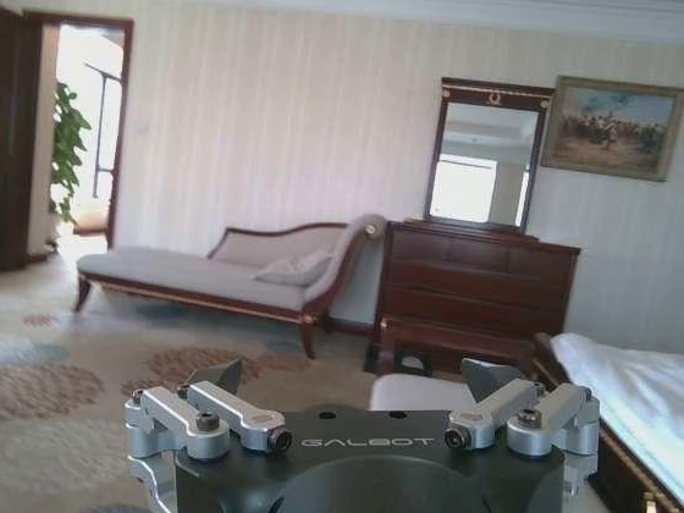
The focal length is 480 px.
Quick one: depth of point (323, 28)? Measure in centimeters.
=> 339.2 cm
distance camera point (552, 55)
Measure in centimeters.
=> 325.8 cm
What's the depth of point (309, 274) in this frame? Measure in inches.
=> 113.8 in
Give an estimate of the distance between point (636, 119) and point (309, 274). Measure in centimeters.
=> 239.7 cm
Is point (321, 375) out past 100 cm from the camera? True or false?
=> true
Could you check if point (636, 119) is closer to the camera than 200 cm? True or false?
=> false
